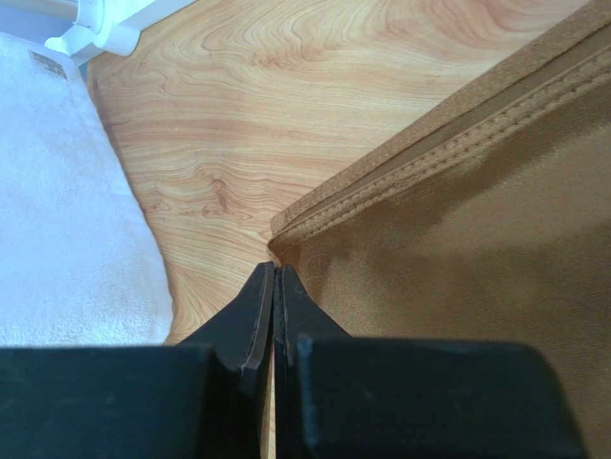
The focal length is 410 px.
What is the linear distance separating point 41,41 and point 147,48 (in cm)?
16.5

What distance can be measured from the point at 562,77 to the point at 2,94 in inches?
15.03

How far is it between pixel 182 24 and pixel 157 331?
8.11 inches

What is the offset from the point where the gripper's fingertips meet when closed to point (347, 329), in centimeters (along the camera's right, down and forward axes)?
(2.9, 2.4, 1.9)

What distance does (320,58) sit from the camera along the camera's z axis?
7.10 inches

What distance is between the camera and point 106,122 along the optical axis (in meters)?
0.375

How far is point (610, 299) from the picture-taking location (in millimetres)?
109

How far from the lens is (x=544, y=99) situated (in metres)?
0.119

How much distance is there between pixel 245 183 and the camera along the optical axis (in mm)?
220

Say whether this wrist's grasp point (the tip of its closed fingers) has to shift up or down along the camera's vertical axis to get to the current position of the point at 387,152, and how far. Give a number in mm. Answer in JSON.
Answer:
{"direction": "up", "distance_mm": 46}

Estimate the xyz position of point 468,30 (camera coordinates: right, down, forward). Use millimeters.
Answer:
(52, -64, 135)

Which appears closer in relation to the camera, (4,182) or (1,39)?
(4,182)

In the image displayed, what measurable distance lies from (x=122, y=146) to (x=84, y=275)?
15.0cm

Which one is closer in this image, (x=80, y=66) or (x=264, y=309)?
(x=264, y=309)

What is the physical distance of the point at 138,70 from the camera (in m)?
0.322

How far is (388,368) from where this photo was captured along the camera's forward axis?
0.111 feet

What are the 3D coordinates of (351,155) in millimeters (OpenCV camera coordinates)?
(18, -30, 169)

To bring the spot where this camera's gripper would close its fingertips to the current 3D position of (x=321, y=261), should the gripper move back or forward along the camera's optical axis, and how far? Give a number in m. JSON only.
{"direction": "forward", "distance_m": 0.031}

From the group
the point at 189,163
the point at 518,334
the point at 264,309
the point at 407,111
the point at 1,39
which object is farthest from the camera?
the point at 1,39

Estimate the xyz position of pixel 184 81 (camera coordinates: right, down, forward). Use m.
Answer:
(-0.080, -0.098, 0.266)

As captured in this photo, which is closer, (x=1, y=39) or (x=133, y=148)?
(x=133, y=148)

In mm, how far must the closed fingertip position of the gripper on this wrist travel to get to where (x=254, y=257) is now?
68

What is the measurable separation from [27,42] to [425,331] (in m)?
0.440

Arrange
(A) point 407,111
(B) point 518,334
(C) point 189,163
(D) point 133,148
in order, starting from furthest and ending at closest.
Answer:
(D) point 133,148
(C) point 189,163
(A) point 407,111
(B) point 518,334

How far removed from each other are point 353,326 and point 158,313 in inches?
6.03

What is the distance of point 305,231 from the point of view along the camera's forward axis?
18.6 centimetres

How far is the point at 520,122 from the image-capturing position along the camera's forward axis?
12.4cm
